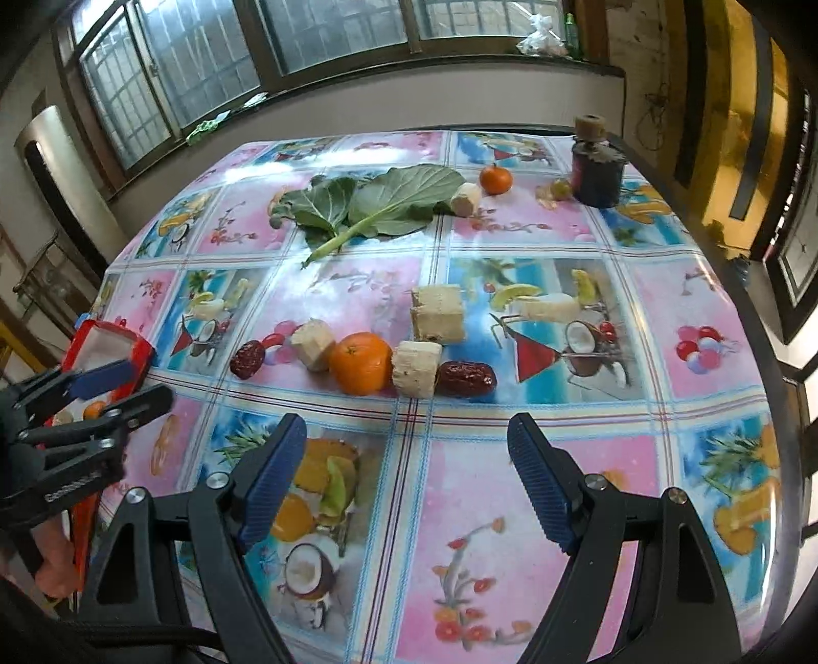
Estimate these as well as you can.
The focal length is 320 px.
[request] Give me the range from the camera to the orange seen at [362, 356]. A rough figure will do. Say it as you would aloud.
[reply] six inches
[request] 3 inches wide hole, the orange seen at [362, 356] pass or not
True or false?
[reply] true
